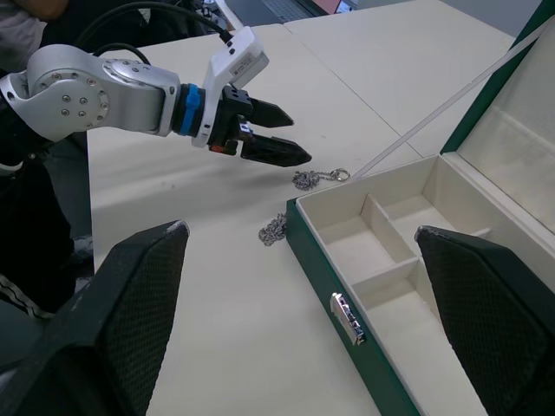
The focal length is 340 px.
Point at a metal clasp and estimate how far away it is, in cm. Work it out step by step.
Position in the image: (340, 308)
Endpoints: (332, 296), (362, 342)
Size in the image = √((362 − 332)² + (342 − 296)²) = 55 px
True size ≈ 3.6 cm
Depth = focal length × true size / size in the image = 340 × 3.6 / 55 = 22.3 cm
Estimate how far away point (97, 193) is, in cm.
38.1
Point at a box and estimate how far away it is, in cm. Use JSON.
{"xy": [488, 188], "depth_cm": 30.6}
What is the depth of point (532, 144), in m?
0.277
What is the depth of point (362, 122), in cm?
46.9
